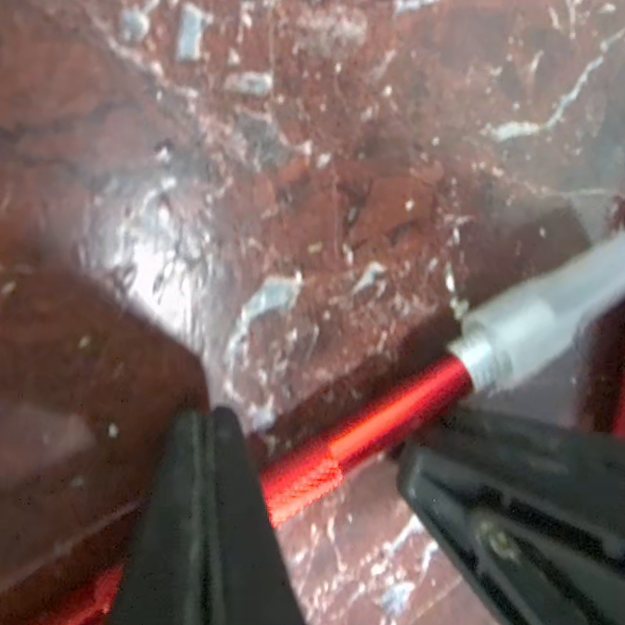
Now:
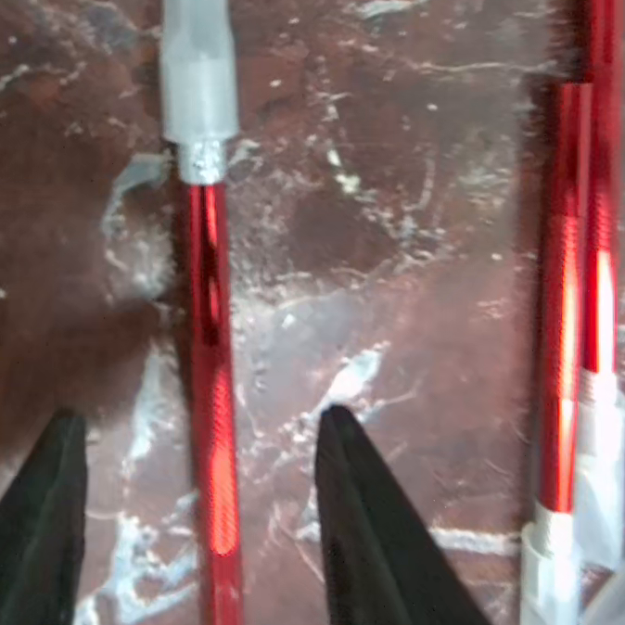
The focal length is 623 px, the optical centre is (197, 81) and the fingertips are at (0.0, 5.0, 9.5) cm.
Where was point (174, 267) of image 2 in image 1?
[287, 398]
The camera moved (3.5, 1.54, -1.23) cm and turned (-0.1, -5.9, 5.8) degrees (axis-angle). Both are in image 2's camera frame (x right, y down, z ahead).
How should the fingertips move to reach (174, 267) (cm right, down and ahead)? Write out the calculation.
Same point in image 1: (287, 398)
Lens distortion: small
Without the rotation = (287, 398) rotated by (0.1, 5.9, -5.8) degrees = (386, 390)
Disparity in x = 386 - 174 = 212 px
Pixels from centre = 386 - 197 = 189 px
Depth = (focal length * move right - pixels from centre * move ahead) / disparity = (623 * 3.5 - 189 * (-1.23)) / 212 = (2180.5 - (-232.47)) / 212 = 2412.97 / 212 = 11.4 cm
Right of the camera ≈ -0.4 cm
Down from the camera ≈ 3.2 cm
Offset = (right, down, depth) - fingertips = (-0.4, 3.2, 11.4) - (0.0, 5.0, 9.5) = (-0.4, -1.8, 1.9) cm
Would the fingertips close on that exact spot? no
